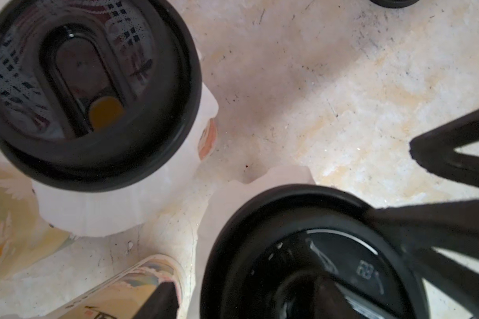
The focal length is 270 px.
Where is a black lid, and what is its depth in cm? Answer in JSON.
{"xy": [298, 234], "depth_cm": 9.9}
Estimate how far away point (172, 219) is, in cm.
28.1
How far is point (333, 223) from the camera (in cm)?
9.8
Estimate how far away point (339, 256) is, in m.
0.097
